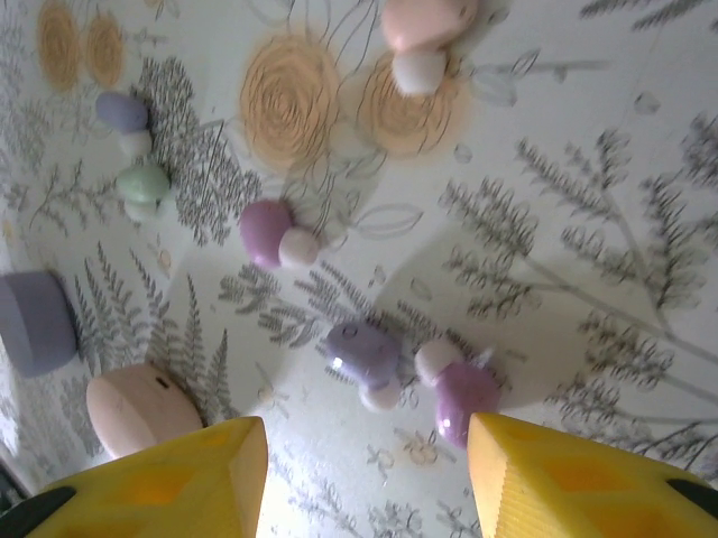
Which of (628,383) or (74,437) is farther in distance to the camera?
(74,437)

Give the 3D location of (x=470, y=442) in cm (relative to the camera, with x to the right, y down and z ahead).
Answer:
(2.3, 3.6, 9.1)

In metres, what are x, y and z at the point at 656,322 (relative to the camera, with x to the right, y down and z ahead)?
(0.061, 0.011, 0.089)

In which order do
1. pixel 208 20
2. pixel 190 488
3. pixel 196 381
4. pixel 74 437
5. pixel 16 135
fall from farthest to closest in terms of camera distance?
pixel 74 437 → pixel 16 135 → pixel 196 381 → pixel 208 20 → pixel 190 488

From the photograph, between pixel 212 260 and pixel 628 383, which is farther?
pixel 212 260

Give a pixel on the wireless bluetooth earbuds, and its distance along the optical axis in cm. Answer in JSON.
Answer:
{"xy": [365, 353], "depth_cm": 11.9}

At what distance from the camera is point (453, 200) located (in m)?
0.109

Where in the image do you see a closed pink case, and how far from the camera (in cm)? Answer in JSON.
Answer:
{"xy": [140, 408], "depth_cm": 17.6}

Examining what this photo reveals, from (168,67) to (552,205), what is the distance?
144 millimetres

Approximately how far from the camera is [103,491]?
0.205 feet

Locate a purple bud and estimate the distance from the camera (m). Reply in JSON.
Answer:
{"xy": [466, 398], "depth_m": 0.107}

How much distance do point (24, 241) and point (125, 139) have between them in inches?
6.30

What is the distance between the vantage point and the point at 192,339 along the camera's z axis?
7.28 inches

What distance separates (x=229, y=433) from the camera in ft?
0.266

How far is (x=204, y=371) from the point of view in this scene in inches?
7.24

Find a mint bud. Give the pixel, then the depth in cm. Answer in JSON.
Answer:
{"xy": [144, 185], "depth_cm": 16.4}

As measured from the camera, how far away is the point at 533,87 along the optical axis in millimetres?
94

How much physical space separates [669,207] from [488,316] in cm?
4.5

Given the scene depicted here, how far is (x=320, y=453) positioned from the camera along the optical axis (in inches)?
6.05

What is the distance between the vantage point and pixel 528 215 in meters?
0.100

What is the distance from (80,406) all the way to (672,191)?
315 millimetres

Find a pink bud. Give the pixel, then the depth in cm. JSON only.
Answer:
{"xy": [421, 22], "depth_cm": 9.2}
